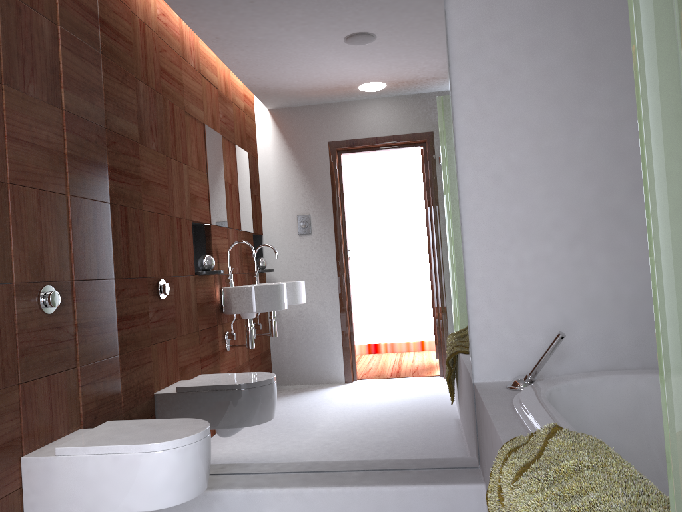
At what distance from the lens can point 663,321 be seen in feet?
1.73

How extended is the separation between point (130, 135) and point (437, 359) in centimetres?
156

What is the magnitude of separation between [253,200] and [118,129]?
2.16 feet

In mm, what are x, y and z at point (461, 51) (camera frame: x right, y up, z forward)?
(476, 803, 2324)

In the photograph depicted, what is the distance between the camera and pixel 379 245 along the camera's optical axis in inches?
91.8

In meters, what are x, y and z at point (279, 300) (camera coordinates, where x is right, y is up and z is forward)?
(-0.25, -0.18, 2.38)

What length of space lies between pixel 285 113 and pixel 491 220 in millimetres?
928

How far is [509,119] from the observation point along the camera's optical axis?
90.4 inches

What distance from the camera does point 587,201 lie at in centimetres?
225

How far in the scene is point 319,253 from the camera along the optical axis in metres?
2.36

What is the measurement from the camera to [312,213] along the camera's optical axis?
93.2 inches

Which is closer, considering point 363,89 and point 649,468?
point 649,468

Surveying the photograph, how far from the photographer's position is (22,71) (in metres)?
1.98

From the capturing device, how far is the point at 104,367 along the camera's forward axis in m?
2.34

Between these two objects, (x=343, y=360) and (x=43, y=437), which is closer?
(x=43, y=437)

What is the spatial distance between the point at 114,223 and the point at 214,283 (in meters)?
0.50

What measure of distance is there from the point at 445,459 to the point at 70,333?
1481mm

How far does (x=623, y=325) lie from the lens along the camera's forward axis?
87.8 inches

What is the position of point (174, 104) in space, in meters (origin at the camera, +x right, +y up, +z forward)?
(-0.69, 0.63, 2.45)

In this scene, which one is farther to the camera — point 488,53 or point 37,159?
point 488,53

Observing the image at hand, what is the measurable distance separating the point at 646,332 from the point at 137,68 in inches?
89.9
